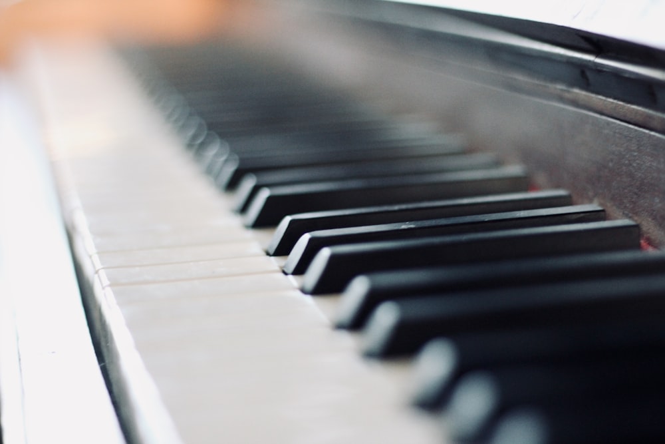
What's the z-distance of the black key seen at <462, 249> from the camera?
Around 11.7 inches.
